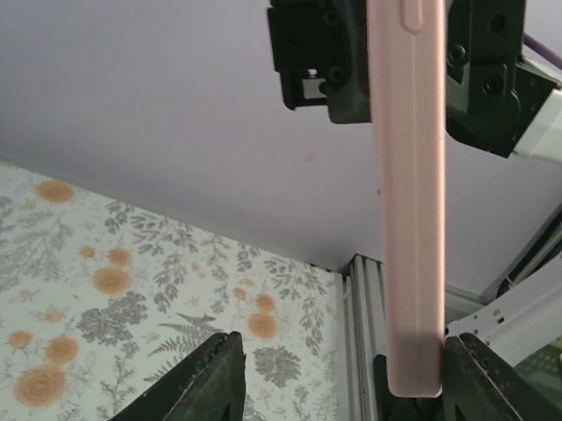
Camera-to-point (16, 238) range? About 581mm.
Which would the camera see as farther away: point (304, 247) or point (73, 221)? Point (304, 247).
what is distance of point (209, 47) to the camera About 618mm.
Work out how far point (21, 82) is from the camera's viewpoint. About 665mm.
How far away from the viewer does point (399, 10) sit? About 75mm.
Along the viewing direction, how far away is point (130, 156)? About 719mm.
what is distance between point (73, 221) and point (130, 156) About 136mm.
